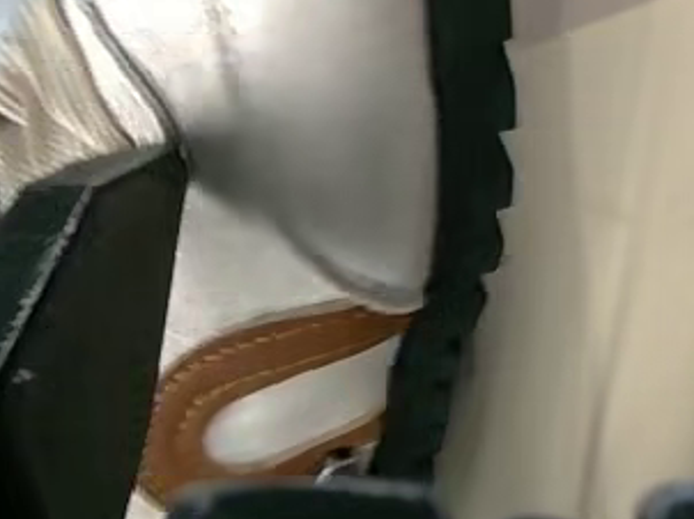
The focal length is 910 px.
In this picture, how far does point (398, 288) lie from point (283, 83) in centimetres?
2.7

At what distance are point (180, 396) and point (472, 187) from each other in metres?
0.04

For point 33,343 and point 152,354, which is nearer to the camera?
point 33,343

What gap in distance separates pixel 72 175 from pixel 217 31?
0.03 meters

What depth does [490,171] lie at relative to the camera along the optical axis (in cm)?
10.8

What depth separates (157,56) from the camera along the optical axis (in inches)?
4.25

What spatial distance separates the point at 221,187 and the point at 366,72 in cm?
2.3

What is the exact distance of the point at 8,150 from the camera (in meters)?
0.13

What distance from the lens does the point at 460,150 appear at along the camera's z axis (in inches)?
4.08

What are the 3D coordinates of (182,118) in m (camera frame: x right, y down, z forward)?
(-0.019, -0.017, 0.107)

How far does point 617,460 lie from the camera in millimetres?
328

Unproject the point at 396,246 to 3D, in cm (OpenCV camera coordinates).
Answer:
(0.6, -0.2, 10.6)

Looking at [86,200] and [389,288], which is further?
[389,288]

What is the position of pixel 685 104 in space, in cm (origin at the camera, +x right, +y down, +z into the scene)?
(11.8, -5.4, 30.5)

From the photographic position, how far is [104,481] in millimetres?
77

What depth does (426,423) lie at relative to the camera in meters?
0.13

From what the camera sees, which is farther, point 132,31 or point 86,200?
point 132,31

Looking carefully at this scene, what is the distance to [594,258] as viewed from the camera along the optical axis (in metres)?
0.35

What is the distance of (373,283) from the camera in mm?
108

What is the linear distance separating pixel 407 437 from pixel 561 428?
0.25 meters

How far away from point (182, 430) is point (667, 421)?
0.23 metres
